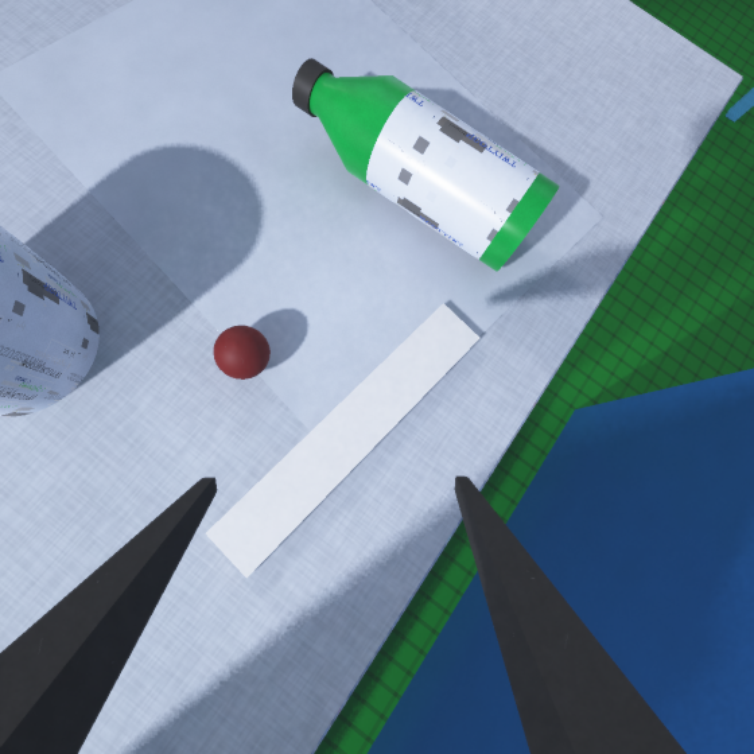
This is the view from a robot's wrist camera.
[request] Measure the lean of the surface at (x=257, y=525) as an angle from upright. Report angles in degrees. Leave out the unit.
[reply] 90
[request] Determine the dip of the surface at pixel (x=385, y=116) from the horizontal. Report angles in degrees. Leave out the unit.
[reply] 23
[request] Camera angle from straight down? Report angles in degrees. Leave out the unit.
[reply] 14
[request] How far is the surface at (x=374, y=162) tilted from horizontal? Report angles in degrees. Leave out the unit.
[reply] 70
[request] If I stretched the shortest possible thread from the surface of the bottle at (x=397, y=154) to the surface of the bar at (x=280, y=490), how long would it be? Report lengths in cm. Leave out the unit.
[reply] 3.7
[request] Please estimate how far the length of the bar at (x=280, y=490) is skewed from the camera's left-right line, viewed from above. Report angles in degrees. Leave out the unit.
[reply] 45
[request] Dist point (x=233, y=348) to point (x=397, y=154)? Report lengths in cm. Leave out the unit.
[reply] 15.2
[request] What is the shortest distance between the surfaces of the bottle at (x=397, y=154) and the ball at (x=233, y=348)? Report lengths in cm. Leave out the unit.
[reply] 12.4
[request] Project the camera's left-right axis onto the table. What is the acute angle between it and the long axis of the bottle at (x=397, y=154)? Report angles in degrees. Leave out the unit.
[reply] 34
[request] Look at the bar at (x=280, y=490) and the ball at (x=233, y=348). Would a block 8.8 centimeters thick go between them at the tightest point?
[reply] Nope.
